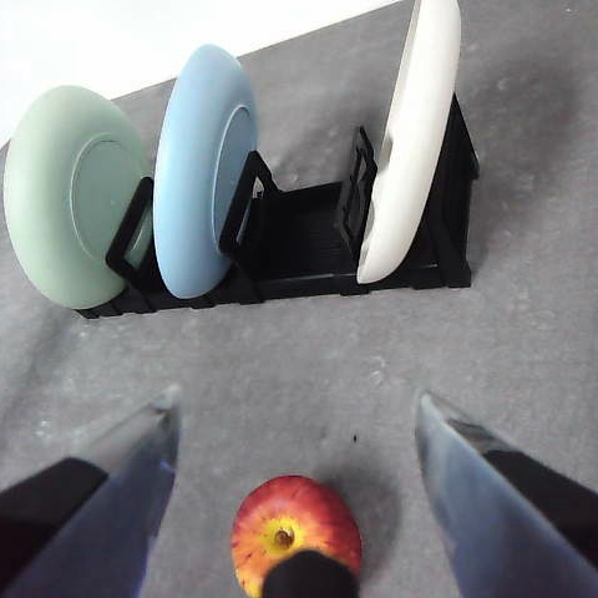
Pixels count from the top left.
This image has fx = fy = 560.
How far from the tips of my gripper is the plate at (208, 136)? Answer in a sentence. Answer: The straight-line distance between the gripper tips and the plate at (208, 136) is 28.5 centimeters.
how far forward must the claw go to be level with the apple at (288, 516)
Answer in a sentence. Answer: The fingertips would draw even with the apple at (288, 516) after a forward move of 12.7 centimeters.
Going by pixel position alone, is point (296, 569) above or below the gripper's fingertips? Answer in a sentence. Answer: Point (296, 569) appears below the gripper's fingertips in the shot.
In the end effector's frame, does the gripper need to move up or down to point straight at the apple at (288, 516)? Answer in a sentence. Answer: To aim directly at the apple at (288, 516), the end effector must shift, in its own frame, down.
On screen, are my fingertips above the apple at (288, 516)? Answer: Yes.
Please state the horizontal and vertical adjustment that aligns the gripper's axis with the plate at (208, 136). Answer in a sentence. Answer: The in-plane displacement from the gripper axis to the plate at (208, 136) amounts to 6.1 centimeters to the left and 3.7 centimeters up.
